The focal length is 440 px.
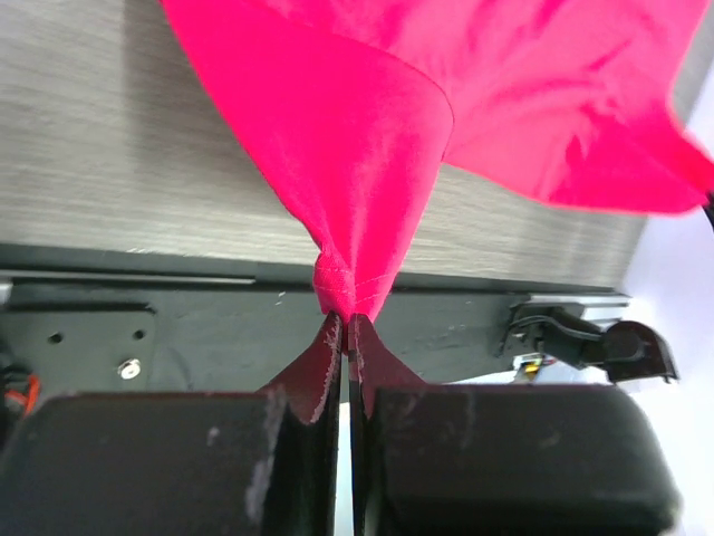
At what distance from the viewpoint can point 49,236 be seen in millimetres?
214

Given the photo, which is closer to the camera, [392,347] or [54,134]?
[54,134]

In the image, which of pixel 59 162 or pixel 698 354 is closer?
pixel 59 162

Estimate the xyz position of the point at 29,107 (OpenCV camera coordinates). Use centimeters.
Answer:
(-14.7, -7.3, 19.3)

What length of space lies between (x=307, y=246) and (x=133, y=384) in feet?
0.46

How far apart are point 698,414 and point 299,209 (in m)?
0.83

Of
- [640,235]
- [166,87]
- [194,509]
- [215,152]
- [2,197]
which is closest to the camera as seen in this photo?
[194,509]

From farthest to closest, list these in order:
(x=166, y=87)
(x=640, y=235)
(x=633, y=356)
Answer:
(x=640, y=235) > (x=633, y=356) > (x=166, y=87)

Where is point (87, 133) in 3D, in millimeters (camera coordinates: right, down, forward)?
(-131, -66, 210)

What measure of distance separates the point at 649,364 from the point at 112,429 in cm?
56.6

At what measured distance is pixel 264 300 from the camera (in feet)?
0.99

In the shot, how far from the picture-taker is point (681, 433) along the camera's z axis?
71.7 centimetres

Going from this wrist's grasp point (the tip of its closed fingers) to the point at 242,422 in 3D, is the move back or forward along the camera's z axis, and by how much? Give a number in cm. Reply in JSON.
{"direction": "back", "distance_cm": 11.7}

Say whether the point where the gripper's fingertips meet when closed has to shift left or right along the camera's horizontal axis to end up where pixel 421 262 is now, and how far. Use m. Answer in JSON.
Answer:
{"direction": "right", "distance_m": 0.060}

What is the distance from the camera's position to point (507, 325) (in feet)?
1.73

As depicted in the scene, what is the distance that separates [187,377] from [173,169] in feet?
0.44

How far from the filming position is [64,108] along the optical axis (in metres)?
0.20

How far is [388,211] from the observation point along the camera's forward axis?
194 mm

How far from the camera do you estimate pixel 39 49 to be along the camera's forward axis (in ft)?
0.62

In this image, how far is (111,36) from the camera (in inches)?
7.97

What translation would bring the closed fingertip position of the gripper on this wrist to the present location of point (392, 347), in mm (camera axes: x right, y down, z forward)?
(35, 53, 255)

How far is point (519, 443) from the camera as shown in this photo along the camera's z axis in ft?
0.10

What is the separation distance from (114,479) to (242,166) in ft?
0.82

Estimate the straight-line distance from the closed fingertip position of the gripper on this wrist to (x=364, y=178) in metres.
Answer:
0.07

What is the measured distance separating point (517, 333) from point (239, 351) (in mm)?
366

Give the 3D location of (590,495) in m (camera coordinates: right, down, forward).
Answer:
(0.016, 0.015, 0.030)

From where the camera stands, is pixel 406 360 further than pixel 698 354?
No
